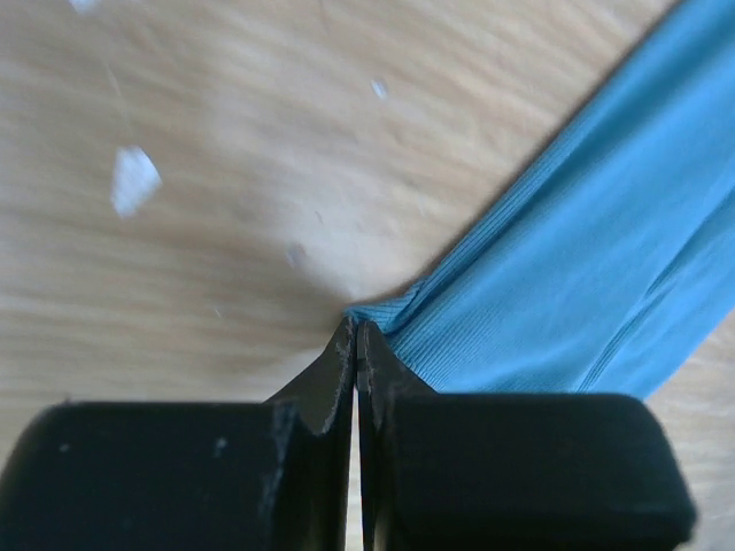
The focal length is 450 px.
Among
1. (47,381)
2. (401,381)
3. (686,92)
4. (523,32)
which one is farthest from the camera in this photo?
(686,92)

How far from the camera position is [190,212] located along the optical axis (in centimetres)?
12.0

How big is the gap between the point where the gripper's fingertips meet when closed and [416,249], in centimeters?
3.5

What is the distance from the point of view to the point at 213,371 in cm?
13.7

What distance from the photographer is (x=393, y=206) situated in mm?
146

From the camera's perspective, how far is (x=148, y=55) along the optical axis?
4.13 inches

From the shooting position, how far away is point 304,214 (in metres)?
0.13

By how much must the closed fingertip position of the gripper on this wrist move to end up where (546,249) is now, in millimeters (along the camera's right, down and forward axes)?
(74, -29, 29)

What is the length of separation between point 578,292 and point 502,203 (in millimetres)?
63

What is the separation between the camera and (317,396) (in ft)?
0.28

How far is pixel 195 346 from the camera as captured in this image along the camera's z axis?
0.13 metres

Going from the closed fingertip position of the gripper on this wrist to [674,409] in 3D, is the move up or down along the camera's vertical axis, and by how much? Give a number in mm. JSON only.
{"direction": "down", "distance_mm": 63}

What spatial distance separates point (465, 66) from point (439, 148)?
0.087ft

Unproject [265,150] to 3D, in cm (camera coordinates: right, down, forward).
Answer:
(-2.8, -3.5, 12.3)

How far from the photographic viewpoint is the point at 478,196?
0.523ft

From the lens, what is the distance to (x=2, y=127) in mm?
98

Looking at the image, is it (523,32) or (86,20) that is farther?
(523,32)

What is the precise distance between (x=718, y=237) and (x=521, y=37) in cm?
16.5

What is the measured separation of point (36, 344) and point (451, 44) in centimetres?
14.3

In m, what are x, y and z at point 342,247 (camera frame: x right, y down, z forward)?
(-0.008, -0.010, 0.143)

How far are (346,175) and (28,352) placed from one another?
0.318 feet

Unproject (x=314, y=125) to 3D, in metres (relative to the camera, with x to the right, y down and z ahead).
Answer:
(-0.015, -0.043, 0.127)

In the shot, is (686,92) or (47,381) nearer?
(47,381)

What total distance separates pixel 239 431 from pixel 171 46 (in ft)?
0.35

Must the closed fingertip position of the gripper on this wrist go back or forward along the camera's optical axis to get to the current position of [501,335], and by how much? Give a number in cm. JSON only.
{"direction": "forward", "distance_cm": 3.3}

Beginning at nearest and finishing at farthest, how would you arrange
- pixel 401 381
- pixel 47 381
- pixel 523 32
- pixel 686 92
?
pixel 401 381, pixel 47 381, pixel 523 32, pixel 686 92
